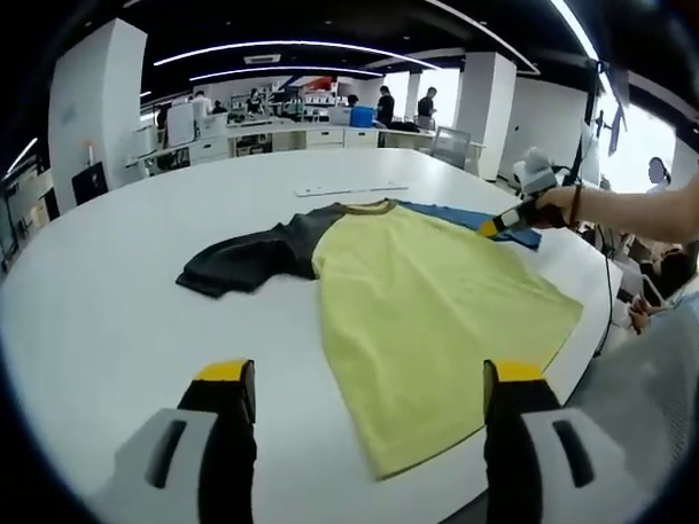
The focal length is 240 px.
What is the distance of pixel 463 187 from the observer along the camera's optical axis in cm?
69.0

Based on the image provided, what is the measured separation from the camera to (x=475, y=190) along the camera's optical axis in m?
0.676

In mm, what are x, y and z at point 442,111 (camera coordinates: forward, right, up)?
(4570, 2104, 3526)

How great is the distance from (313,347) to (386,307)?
9.0 cm

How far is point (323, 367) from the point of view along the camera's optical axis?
7.82 inches

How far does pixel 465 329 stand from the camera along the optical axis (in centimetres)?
23.2

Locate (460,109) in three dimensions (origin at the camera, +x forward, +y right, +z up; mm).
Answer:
(3587, 2059, 2921)

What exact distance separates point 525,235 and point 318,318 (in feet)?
1.536

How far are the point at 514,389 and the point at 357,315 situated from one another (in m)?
0.186

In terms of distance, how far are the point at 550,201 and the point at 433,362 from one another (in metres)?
0.317

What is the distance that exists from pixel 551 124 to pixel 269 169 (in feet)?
16.624

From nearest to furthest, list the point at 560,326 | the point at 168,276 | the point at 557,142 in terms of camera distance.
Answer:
the point at 560,326 < the point at 168,276 < the point at 557,142

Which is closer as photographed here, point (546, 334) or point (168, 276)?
point (546, 334)

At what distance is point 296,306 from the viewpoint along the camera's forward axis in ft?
0.846

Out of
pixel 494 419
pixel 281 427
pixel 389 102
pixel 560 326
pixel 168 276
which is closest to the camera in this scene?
pixel 494 419

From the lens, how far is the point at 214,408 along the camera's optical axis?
6.4 cm

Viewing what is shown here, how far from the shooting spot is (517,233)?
0.432 meters

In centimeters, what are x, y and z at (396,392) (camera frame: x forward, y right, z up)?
(17.8, 3.7, -10.9)

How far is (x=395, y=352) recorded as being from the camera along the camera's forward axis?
210 millimetres

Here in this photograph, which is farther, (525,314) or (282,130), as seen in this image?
(282,130)

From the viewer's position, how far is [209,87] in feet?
14.595

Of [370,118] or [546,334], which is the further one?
[370,118]

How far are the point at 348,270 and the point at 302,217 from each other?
164 millimetres
